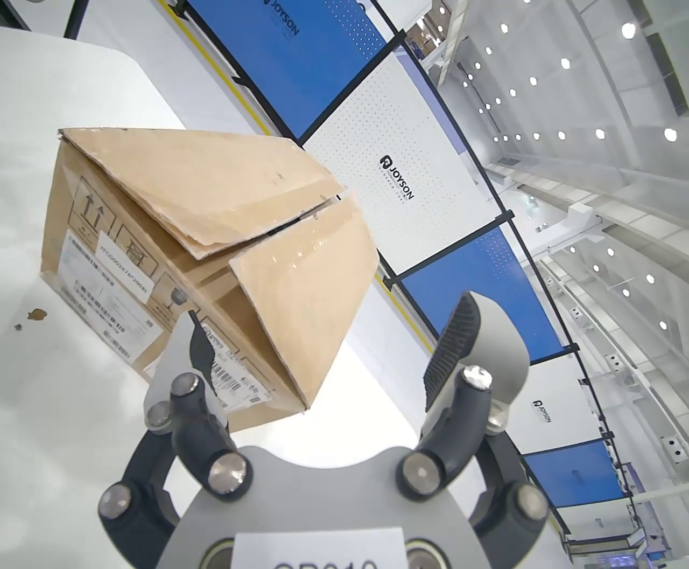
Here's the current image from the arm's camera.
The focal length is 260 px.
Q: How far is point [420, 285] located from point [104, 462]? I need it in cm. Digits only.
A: 249.1
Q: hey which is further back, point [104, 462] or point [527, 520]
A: point [104, 462]
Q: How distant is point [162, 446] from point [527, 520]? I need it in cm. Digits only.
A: 10.1
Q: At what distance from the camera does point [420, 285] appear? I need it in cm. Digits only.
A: 249.0
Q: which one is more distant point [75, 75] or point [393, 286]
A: point [393, 286]
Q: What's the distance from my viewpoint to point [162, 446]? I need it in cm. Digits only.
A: 7.6
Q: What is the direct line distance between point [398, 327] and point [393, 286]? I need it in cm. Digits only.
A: 45.6
